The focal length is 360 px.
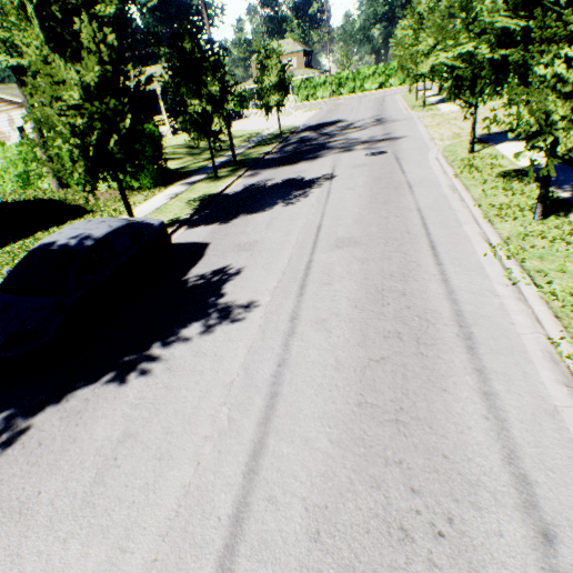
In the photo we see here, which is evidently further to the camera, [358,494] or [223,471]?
[223,471]

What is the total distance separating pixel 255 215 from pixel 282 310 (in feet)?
19.2

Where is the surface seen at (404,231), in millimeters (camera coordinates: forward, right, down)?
(9063, 2947, -1394)

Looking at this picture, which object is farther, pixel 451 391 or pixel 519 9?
pixel 519 9

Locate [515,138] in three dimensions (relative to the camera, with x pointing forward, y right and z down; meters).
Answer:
(15.28, 9.55, -6.23)

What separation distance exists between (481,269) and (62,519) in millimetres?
7588

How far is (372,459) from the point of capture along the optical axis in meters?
4.01

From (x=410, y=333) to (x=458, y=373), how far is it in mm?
976

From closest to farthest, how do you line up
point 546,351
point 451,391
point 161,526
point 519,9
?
point 161,526, point 451,391, point 546,351, point 519,9

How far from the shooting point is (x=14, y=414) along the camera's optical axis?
529 centimetres

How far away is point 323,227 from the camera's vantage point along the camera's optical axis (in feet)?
33.0

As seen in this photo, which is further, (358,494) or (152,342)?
(152,342)

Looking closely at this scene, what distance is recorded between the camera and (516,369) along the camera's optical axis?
16.0ft

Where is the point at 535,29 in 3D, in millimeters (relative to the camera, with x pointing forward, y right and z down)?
(6152, 4195, -4351)

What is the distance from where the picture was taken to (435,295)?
6.51 m

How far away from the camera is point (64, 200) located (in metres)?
16.5

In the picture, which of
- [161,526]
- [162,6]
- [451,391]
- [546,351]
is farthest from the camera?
[162,6]

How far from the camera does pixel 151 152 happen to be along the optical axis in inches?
659

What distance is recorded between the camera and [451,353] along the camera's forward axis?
5.24 m

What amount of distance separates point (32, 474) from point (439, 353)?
5635 mm

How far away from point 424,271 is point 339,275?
66.3 inches

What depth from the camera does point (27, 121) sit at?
804cm

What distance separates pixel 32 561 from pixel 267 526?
239cm
